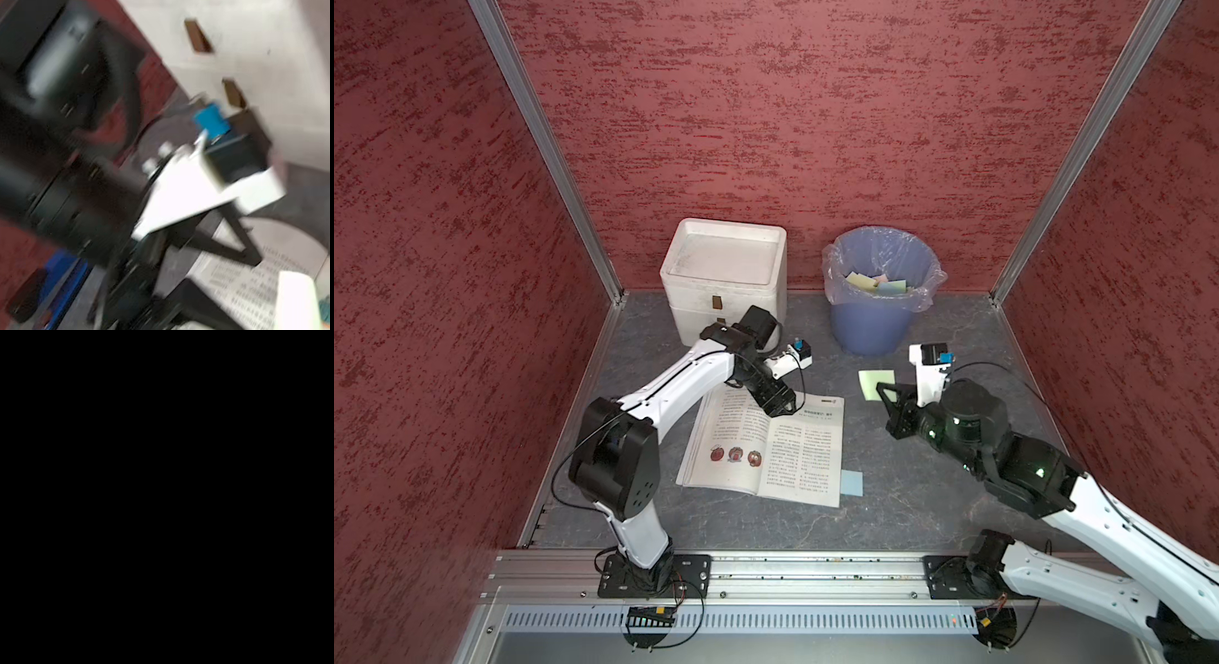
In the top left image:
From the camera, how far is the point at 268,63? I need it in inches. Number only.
17.5
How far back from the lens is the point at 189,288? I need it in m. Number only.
0.271
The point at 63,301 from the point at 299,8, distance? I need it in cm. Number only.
49.7
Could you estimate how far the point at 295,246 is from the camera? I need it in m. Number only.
0.467
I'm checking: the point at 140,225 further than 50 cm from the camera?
No
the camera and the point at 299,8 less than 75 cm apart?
Yes
